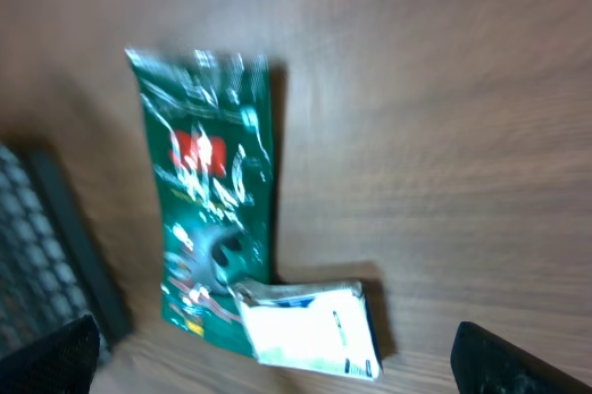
How would you describe where the green packet is, relative to the fingers, on all three gripper axes? (in inches)
Answer: Left by 2 inches / up by 1 inch / forward by 9 inches
